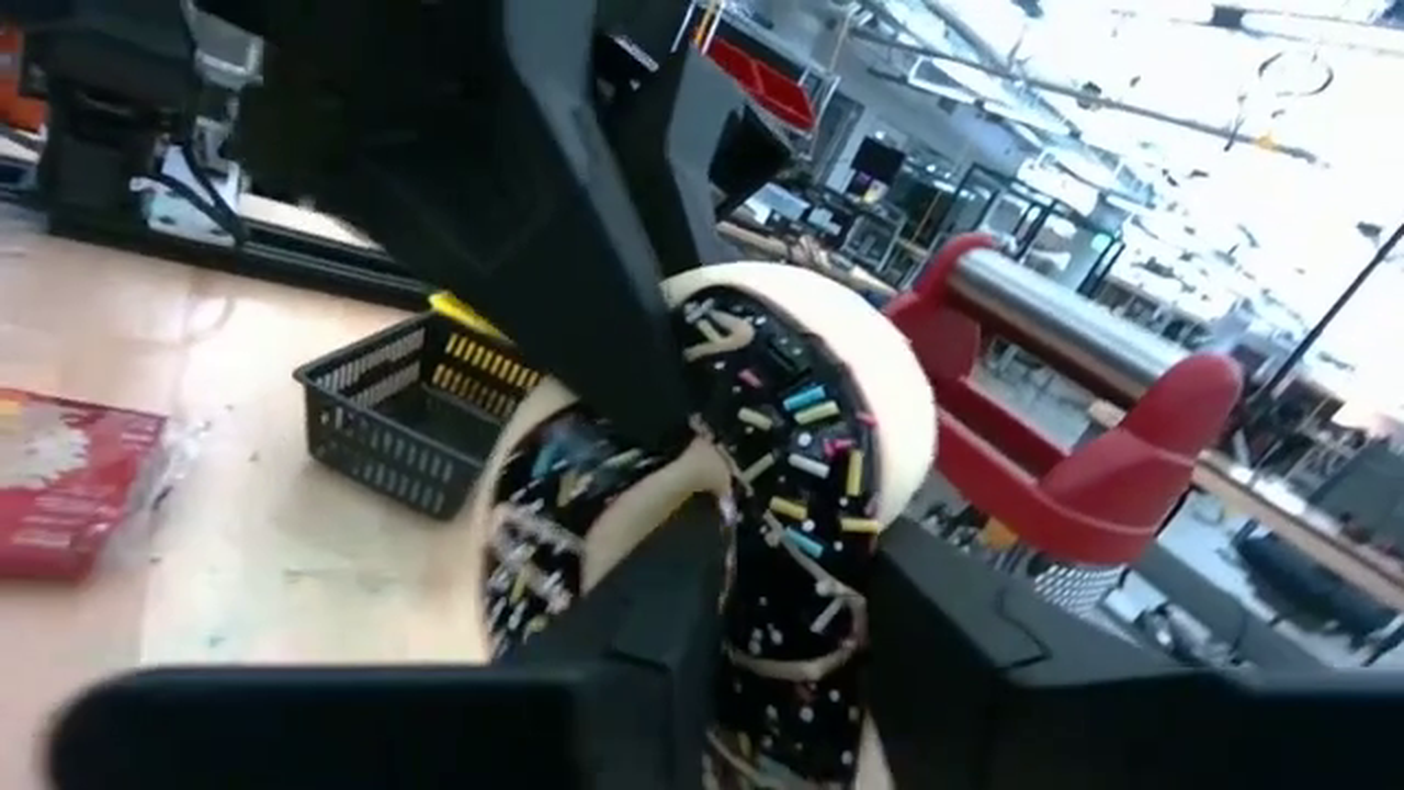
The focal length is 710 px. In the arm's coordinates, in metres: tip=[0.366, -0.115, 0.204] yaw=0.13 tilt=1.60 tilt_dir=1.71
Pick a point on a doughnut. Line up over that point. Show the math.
Doughnut: at (806, 448)
Going straight down, the gripper lands at: (774, 521)
Offset right in the picture ≈ -0.006 m, ignoring height (the point only appears right of the landing spot because of the viewpoint)
Offset up in the picture ≈ -0.015 m, ignoring height (the point only appears above the landing spot because of the viewpoint)
Picture right, in the arm's axes = (cos(yaw), sin(yaw)) = (cos(0.13), sin(0.13)) = (0.992, 0.130)
Picture up, in the arm's axes = (-sin(yaw), cos(yaw)) = (-0.130, 0.992)
Move = offset right * picture right + offset up * picture up = -0.006 * (0.992, 0.130) + (-0.015) * (-0.130, 0.992) = (-0.004, -0.016) m
Goal = tip + move = (0.366, -0.115) + (-0.004, -0.016) = (0.362, -0.131) m
Distance to move = sqrt((-0.004)^2 + (-0.016)^2) = 0.016 m
Lined up already (within 0.02 m)? 0.016 < 0.02, so yes
